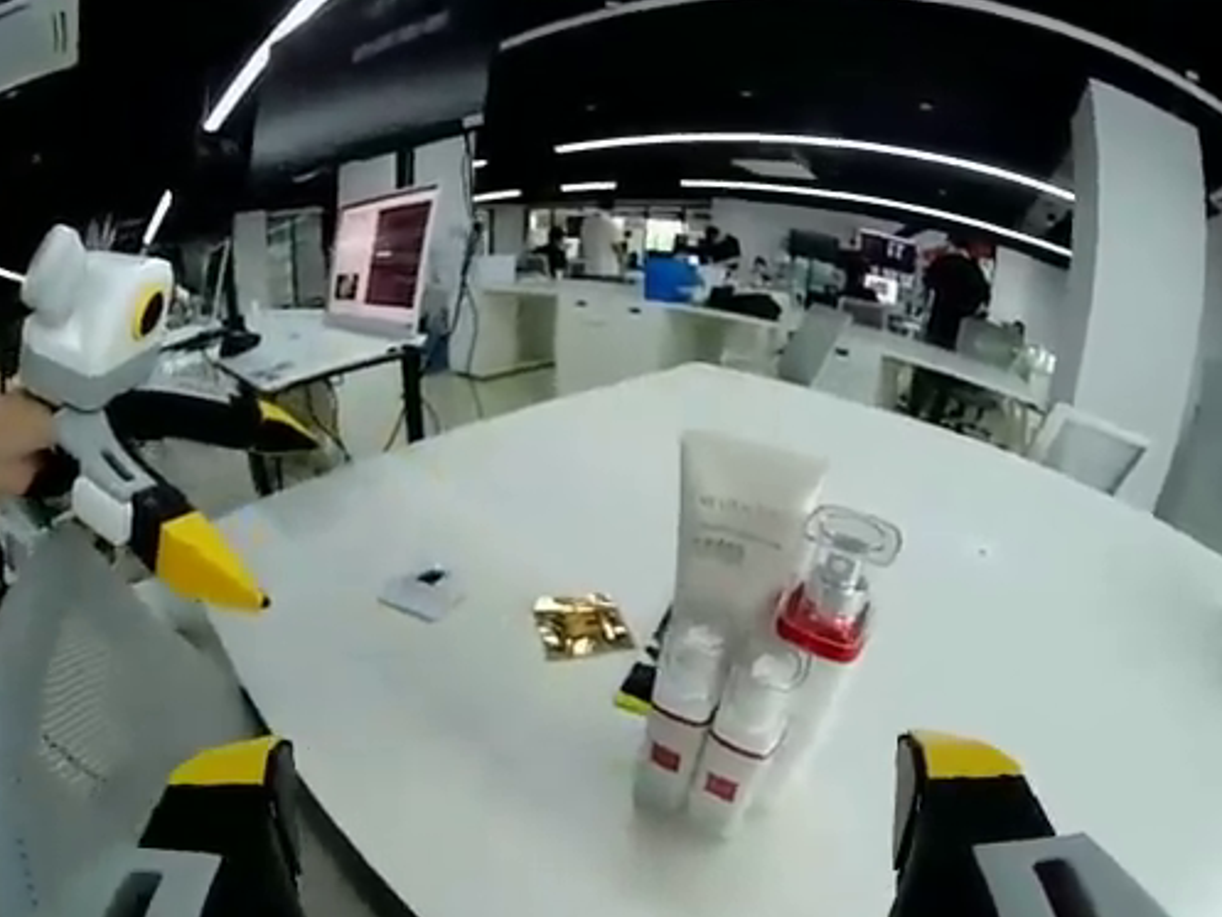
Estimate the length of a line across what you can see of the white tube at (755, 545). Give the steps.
Physical size ≈ 5.0 cm
Opposite edges: (680, 527), (797, 556)
Apparent size = √((797 − 680)² + (556 − 527)²) = 121 px
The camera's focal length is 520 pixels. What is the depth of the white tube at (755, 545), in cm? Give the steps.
Distance = focal length × physical size / apparent size = 520 × 5.0 / 121 = 21.5 cm
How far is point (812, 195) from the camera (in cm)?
418.2
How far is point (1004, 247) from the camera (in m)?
3.34
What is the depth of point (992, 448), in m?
0.83
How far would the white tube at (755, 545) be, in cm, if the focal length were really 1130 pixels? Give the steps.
Distance = focal length × physical size / apparent size = 1130 × 5.0 / 121 = 46.7 cm
